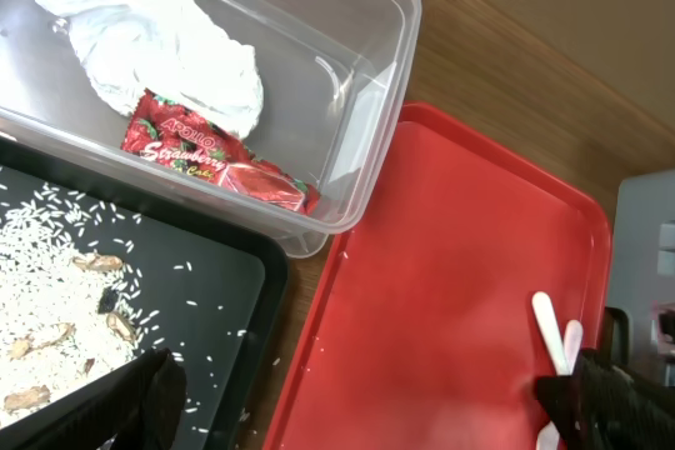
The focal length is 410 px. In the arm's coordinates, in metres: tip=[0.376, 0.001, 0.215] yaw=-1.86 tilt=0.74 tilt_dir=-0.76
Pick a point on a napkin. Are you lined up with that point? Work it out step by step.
Napkin: pixel (165, 56)
Going straight down, the gripper lands at: (259, 325)
Offset right in the picture ≈ -0.077 m
Offset up in the picture ≈ 0.174 m
Picture right, in the arm's axes = (cos(yaw), sin(yaw)) = (cos(-1.86), sin(-1.86)) = (-0.285, -0.958)
Picture up, in the arm's axes = (-sin(yaw), cos(yaw)) = (0.958, -0.285)
Move = offset right × picture right + offset up × picture up = -0.077 × (-0.285, -0.958) + 0.174 × (0.958, -0.285) = (0.189, 0.024) m
Goal = tip + move = (0.376, 0.001) + (0.189, 0.024) = (0.565, 0.025) m
Length of the move = √(0.189² + 0.024²) = 0.191 m
Lined up (within 0.02 m)? 0.191 ≥ 0.02, so no
